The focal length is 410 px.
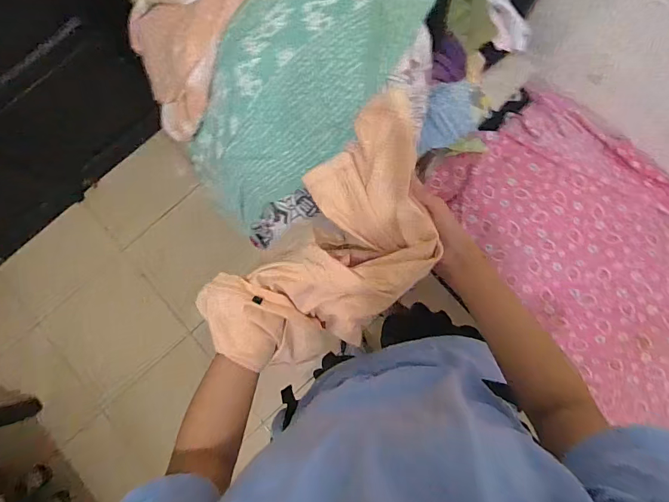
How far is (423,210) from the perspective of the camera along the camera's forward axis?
0.477 m

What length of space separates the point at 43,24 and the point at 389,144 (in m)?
1.210

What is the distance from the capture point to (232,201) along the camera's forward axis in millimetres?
985

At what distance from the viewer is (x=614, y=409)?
77.7cm

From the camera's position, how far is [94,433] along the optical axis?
151.3cm

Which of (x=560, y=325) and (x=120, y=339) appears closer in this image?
(x=560, y=325)

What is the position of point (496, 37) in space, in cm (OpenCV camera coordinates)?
(31.7, -41.9, 80.0)

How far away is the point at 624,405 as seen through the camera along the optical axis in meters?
0.768

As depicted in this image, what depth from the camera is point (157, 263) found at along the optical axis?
158.6 cm

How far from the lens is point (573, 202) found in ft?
2.663

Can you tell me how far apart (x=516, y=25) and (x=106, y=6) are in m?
1.183

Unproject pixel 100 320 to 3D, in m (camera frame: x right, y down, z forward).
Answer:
(-0.910, 0.268, 1.588)

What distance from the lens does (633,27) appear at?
79.4 cm

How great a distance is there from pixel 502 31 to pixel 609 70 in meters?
0.260

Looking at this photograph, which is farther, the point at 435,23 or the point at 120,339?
the point at 120,339

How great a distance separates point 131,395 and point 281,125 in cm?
126.9

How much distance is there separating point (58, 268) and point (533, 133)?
168.7cm

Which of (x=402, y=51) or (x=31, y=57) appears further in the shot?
(x=31, y=57)

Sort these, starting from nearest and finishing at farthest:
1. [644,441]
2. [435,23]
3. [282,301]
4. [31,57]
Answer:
[644,441], [282,301], [435,23], [31,57]

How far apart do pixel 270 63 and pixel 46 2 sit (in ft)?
2.622

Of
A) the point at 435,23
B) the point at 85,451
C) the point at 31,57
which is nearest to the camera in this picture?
the point at 435,23

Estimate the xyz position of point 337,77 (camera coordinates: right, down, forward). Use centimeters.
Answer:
(0.5, -32.0, 75.4)

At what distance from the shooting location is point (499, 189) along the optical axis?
2.782 feet
